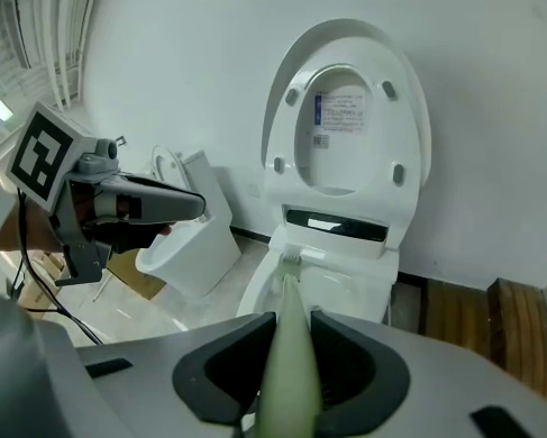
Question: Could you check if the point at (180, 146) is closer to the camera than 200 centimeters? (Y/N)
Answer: Y

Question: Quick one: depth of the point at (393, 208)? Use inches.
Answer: 12.7 inches

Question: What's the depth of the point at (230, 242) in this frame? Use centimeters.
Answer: 107.9 centimeters

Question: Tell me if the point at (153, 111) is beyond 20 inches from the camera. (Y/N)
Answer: Y

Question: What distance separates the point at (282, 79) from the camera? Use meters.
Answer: 0.384 meters

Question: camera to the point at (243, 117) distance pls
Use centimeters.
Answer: 68.1 centimeters

